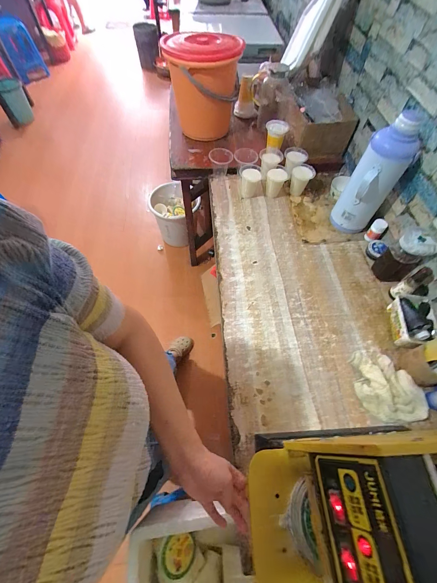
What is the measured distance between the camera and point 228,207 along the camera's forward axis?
970mm

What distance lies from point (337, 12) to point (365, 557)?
4.989ft

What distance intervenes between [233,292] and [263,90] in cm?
96.7

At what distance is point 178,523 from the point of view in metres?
0.534

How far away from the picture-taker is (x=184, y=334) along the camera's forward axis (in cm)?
153.9

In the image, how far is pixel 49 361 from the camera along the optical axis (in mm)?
213

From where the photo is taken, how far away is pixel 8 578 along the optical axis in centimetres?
16.4

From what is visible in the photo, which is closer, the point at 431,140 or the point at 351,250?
the point at 431,140

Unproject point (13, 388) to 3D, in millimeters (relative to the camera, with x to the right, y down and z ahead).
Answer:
(-151, 72, 186)

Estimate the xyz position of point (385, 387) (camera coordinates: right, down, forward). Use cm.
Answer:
(39.7, 23.0, 60.0)

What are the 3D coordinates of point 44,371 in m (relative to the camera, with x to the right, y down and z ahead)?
(-0.143, 0.066, 0.208)

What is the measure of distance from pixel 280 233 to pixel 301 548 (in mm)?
791

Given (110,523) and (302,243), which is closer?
(110,523)

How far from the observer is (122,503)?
0.247 meters

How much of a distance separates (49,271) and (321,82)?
131.9 centimetres

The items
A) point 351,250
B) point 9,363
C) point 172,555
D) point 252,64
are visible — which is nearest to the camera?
point 9,363

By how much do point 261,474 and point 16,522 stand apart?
354mm

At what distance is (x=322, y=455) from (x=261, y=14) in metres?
1.879

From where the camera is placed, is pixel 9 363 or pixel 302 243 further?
pixel 302 243

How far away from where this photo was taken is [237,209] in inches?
38.24

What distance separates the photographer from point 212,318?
4.092 feet

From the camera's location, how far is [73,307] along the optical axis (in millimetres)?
261

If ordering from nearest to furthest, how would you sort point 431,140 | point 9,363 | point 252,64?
point 9,363
point 431,140
point 252,64
